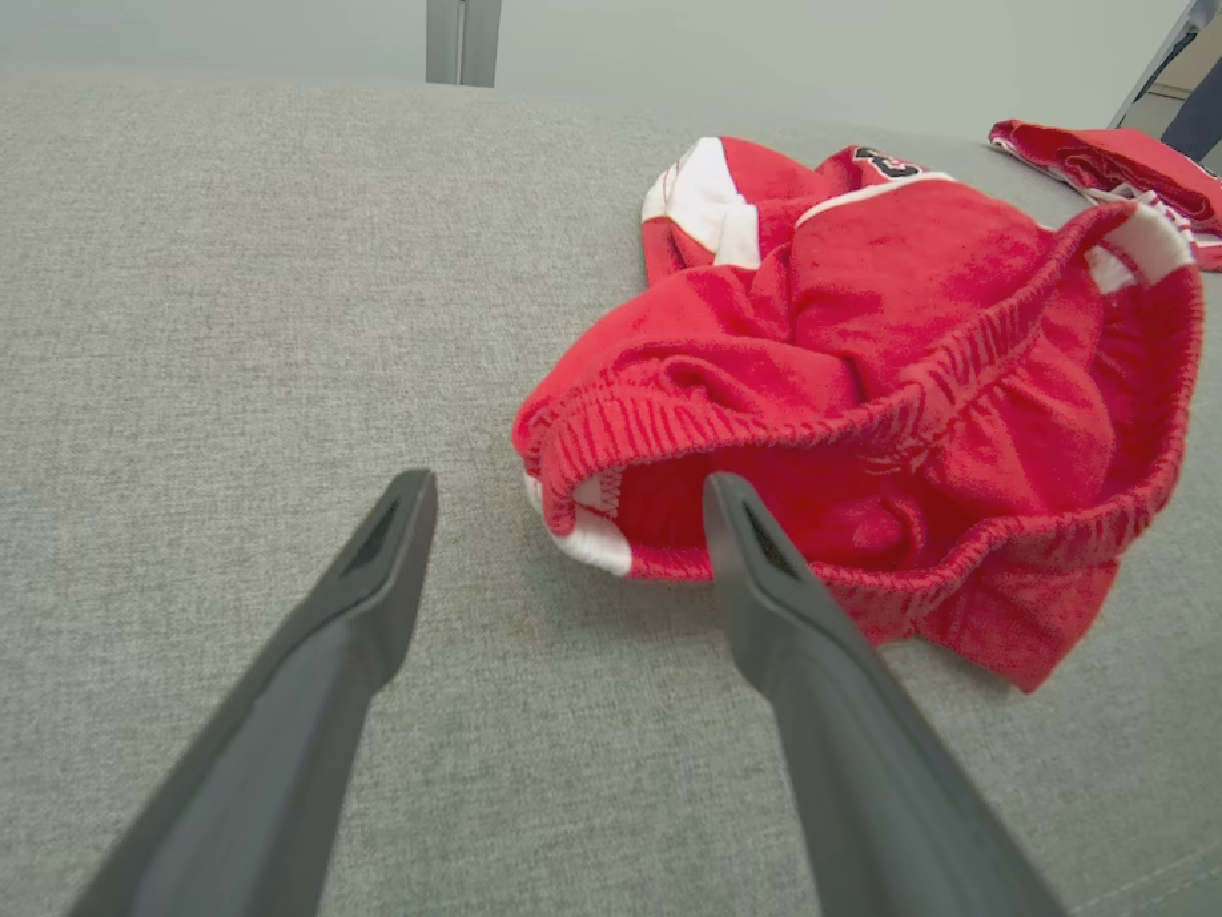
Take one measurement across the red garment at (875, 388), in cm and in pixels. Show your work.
Actual size ≈ 13.4 cm
Edges: (610, 313), (1177, 473)
Size in pixels = √((1177 − 610)² + (473 − 313)²) = 589 px
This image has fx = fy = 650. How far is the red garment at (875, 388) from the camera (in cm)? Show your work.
Depth = focal length × actual size / size in pixels = 650 × 13.4 / 589 = 14.8 cm
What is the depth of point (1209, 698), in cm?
18.7
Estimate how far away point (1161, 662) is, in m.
0.19
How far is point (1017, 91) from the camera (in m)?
0.87
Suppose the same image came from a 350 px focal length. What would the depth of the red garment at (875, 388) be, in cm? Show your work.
Depth = focal length × actual size / size in pixels = 350 × 13.4 / 589 = 8.0 cm
